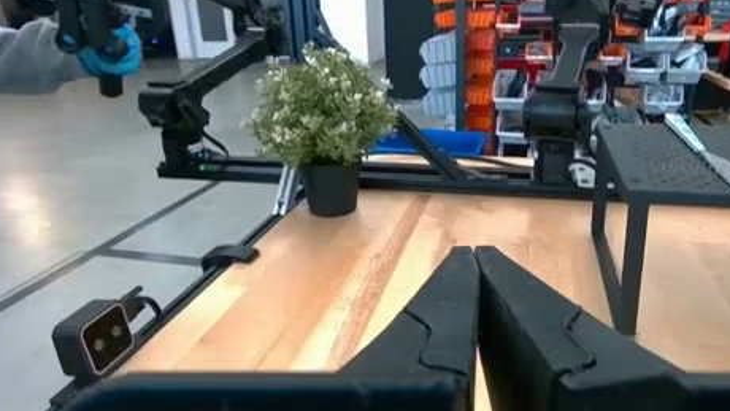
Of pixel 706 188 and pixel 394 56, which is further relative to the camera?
pixel 394 56

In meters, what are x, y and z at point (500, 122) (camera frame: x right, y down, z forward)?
(0.633, -0.384, 2.318)

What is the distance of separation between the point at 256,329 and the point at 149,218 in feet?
8.51

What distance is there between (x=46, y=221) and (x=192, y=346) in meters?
2.87

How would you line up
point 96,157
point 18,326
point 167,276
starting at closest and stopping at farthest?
point 18,326
point 167,276
point 96,157

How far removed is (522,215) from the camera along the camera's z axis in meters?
0.67

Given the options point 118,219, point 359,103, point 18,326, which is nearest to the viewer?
point 359,103

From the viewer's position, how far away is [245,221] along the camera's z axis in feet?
9.03

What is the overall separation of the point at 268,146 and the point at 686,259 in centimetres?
48.7

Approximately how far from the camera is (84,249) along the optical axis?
2.54 metres

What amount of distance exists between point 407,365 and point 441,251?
0.54 m

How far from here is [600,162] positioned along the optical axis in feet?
1.86

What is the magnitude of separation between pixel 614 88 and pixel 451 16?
945mm

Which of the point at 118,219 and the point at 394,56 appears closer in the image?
the point at 118,219

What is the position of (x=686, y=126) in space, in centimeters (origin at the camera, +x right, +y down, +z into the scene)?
(33.9, -8.3, 50.3)

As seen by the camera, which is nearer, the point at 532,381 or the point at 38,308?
the point at 532,381

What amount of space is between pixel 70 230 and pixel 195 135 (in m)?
2.26

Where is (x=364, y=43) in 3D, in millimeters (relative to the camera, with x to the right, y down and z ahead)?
(0, -1527, 4790)

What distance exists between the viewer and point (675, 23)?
1.92 metres

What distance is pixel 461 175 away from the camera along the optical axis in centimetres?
74.1

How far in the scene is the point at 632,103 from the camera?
2.11 meters

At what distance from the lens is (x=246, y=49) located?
2.687 ft

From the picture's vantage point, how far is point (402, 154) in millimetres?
915
